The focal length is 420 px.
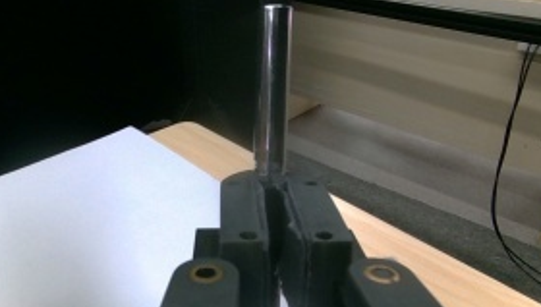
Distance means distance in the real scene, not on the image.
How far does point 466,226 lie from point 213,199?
1.347 meters

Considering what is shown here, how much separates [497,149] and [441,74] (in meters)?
0.286

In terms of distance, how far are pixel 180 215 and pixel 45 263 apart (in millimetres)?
137

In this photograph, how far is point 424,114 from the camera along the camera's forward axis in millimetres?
1466

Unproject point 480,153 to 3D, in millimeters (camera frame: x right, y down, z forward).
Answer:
(657, 3, 1391)

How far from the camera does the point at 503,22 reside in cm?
87.2

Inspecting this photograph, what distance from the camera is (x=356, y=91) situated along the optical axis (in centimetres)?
160.6

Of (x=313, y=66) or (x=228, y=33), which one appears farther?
(x=313, y=66)

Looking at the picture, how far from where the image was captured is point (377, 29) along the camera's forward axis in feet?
4.787

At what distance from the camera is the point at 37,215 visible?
1.396ft

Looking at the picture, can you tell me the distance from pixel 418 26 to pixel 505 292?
3.720 ft

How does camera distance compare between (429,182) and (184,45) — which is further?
(429,182)

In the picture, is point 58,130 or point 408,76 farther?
point 408,76

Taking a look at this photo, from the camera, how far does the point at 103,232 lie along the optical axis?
40.5 centimetres

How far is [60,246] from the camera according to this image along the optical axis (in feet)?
1.268

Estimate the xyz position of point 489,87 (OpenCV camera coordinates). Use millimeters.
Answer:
(634, -189, 1298)

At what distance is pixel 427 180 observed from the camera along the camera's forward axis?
169.7cm
